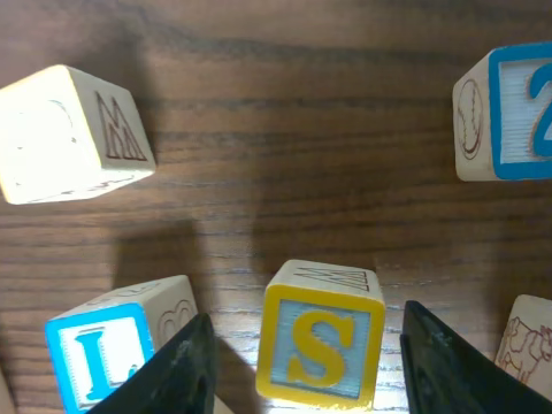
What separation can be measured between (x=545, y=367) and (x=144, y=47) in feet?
0.489

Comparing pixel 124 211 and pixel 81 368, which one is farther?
pixel 124 211

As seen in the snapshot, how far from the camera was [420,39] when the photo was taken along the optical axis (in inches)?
4.34

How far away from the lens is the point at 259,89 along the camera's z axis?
121 mm

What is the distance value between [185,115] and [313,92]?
43mm

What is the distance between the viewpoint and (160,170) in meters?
0.129

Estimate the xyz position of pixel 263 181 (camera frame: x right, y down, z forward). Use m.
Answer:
(-0.004, -0.008, 0.122)

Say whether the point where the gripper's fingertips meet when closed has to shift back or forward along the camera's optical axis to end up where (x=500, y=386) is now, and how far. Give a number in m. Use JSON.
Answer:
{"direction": "back", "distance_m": 0.039}

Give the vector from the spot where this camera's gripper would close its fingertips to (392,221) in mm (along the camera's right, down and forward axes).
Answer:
(31, -30, 20)

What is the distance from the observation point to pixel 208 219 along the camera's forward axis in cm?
12.6

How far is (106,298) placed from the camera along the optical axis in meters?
0.117

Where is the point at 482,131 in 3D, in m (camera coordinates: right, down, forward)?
(0.049, -0.018, 0.085)

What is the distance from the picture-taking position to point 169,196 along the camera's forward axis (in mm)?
129

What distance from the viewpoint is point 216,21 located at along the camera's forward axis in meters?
0.122

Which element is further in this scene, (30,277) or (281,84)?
(30,277)

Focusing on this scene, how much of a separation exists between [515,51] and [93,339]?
0.413 feet

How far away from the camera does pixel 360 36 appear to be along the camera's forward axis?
0.114 metres

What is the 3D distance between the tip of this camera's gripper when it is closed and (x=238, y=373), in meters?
0.043

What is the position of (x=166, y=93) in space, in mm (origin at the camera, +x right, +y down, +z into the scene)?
(-36, -38, 127)

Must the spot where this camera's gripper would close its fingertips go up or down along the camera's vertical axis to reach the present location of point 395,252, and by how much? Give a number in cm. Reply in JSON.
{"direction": "up", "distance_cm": 2.0}

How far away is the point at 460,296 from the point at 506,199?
3.3 cm

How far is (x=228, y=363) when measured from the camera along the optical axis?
0.419ft

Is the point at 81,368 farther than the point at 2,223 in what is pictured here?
No

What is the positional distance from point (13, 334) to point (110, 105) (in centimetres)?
9.5
